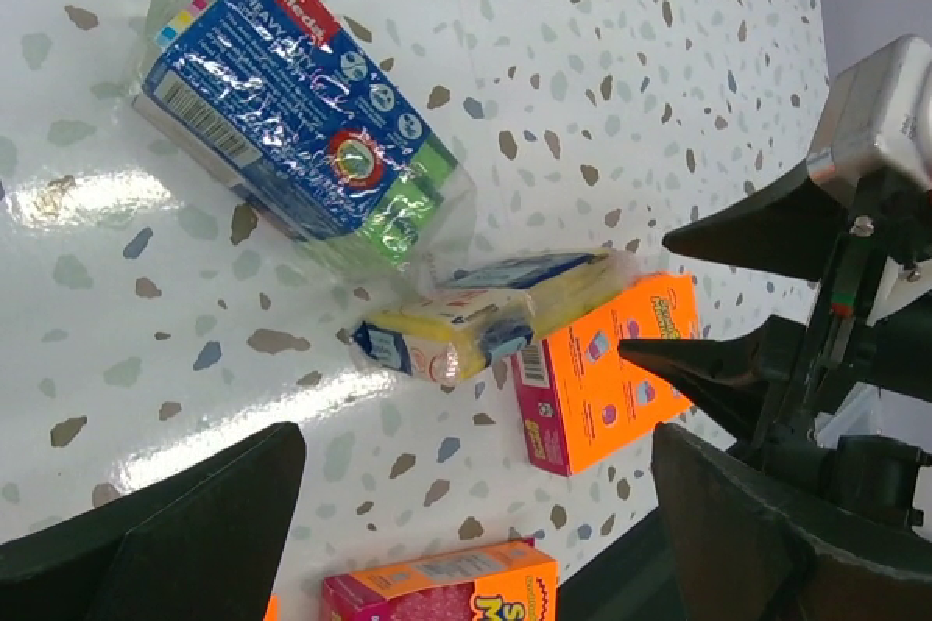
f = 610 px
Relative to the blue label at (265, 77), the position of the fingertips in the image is lower.
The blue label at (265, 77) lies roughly 6.5 in from the fingertips.
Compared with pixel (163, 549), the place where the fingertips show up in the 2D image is higher.
